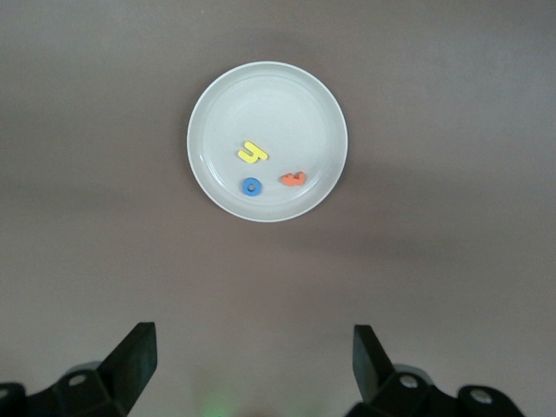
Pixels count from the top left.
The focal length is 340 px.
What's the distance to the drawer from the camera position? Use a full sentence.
I'd need a view that shows the drawer, and this one doesn't.
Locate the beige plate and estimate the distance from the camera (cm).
(x=268, y=103), 41.6 centimeters
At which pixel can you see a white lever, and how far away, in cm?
No white lever in view, so I can't say.
